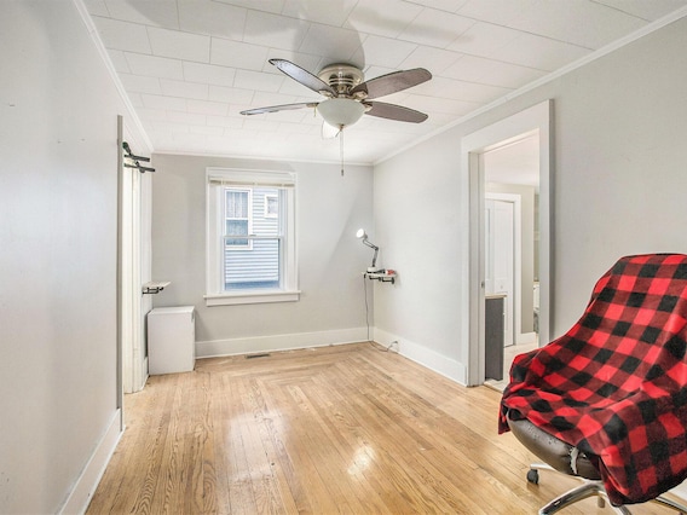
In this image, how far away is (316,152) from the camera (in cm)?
441

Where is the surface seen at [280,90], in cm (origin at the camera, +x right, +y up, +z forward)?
(-43, 115, 265)

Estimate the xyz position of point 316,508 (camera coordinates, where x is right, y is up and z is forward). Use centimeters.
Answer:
(-13, -119, 181)

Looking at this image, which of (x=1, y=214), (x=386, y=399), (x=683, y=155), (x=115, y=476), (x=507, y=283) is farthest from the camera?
(x=507, y=283)

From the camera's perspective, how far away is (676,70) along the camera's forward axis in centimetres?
179

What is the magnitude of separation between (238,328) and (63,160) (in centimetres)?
321

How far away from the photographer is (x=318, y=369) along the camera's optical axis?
3.93 metres

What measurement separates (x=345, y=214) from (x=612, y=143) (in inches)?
128

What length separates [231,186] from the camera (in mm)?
4552

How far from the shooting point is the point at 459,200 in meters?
3.40

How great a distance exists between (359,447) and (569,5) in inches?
102

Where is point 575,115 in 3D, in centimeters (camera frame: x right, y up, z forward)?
(143, 87, 229)

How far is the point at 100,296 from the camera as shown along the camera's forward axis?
2.21 meters

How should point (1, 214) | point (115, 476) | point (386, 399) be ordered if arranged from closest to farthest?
1. point (1, 214)
2. point (115, 476)
3. point (386, 399)

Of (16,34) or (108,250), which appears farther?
(108,250)

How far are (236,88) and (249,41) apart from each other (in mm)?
640

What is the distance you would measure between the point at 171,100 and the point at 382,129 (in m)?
1.79

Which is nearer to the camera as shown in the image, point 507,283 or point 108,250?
point 108,250

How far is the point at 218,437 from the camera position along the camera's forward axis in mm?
2537

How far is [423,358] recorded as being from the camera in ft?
13.0

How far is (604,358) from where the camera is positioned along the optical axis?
171cm

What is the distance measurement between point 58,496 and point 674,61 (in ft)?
11.0

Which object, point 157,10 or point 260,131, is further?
point 260,131
